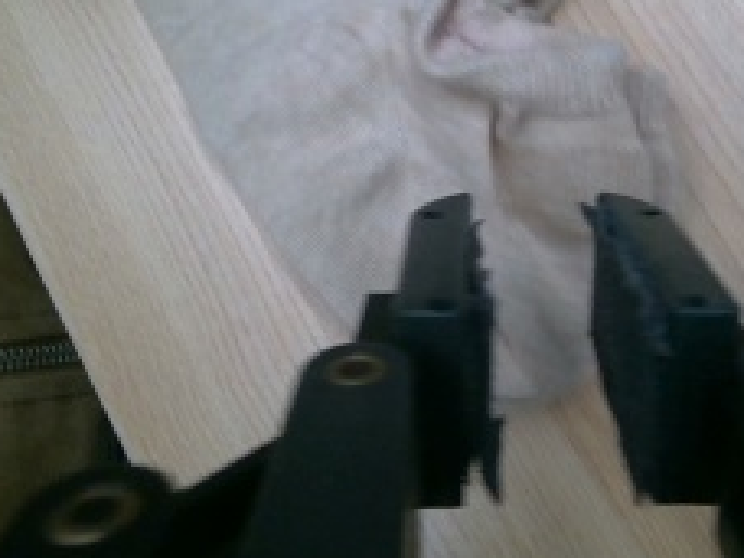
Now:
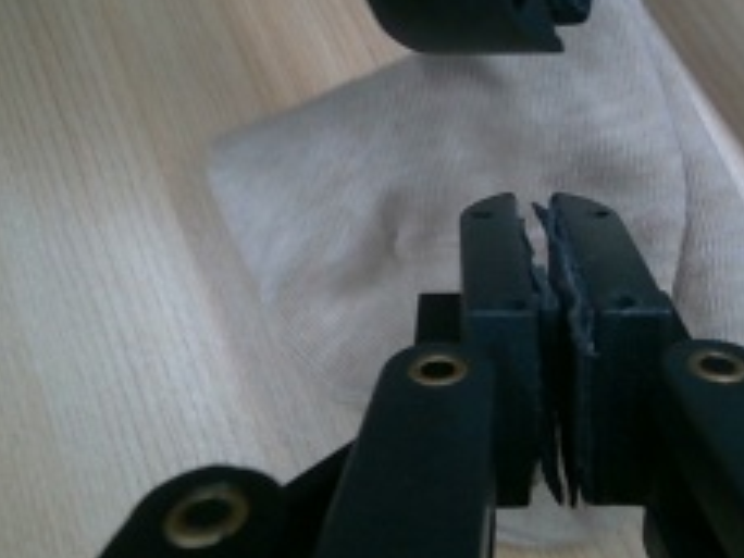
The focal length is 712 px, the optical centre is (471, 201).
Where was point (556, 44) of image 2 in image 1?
moved
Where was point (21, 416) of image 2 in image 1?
[48, 134]
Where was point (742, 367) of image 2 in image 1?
on the gripper
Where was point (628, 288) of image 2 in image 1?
on the gripper
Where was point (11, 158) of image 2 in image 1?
out of view
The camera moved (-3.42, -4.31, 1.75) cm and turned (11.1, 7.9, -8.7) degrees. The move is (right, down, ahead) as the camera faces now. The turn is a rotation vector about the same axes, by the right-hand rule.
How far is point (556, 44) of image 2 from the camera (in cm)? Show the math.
In image 1: it moved, so can't triangulate
Depth by eye ≈ 9.2 cm
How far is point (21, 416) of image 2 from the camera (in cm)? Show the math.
In image 1: (48, 134)
Lens distortion: small
Corrected for the turn = (48, 134) rotated by (-11.1, -7.9, 8.7) degrees = (-87, 195)
Parallax in y = 195 - 416 = -221 px
Pixels from centre = 195 - 201 = -6 px
Depth = (focal length · move down - pixels from centre · move ahead) / parallax = (712 · (-4.31) - (-6) · 1.75) / (-221) = (-3068.72 - (-10.5)) / (-221) = -3058.22 / (-221) = 13.8 cm
